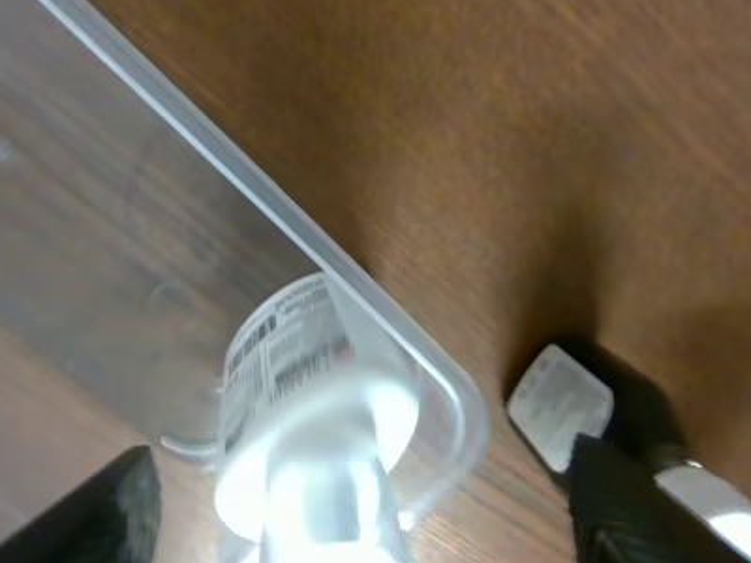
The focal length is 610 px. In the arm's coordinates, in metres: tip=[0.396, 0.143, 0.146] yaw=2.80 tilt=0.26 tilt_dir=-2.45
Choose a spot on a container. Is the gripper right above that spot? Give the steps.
Container: at (21, 239)
Spot straight below the gripper: (289, 266)
Gap right in the picture ≈ -0.102 m
Gap up in the picture ≈ 0.013 m
Picture right, in the arm's axes = (cos(yaw), sin(yaw)) = (cos(2.80), sin(2.80)) = (-0.942, 0.335)
Picture up, in the arm's axes = (-sin(yaw), cos(yaw)) = (-0.335, -0.942)
Move = gap right × picture right + gap up × picture up = -0.102 × (-0.942, 0.335) + 0.013 × (-0.335, -0.942) = (0.092, -0.046) m
Goal = tip + move = (0.396, 0.143) + (0.092, -0.046) = (0.488, 0.097) m
Distance to move = √(0.092² + (-0.046)²) = 0.103 m
Lined up (within 0.02 m)? 0.103 ≥ 0.02, so no
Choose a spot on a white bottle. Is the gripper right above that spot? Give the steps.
White bottle: at (318, 406)
Spot straight below the gripper: (289, 266)
Gap right in the picture ≈ 0.000 m
Gap up in the picture ≈ -0.009 m
Picture right, in the arm's axes = (cos(yaw), sin(yaw)) = (cos(2.80), sin(2.80)) = (-0.942, 0.335)
Picture up, in the arm's axes = (-sin(yaw), cos(yaw)) = (-0.335, -0.942)
Move = gap right × picture right + gap up × picture up = 0.000 × (-0.942, 0.335) + (-0.009) × (-0.335, -0.942) = (0.003, 0.008) m
Goal = tip + move = (0.396, 0.143) + (0.003, 0.008) = (0.399, 0.151) m
Distance to move = √(0.003² + 0.008²) = 0.009 m
Lined up (within 0.02 m)? 0.009 < 0.02, so yes
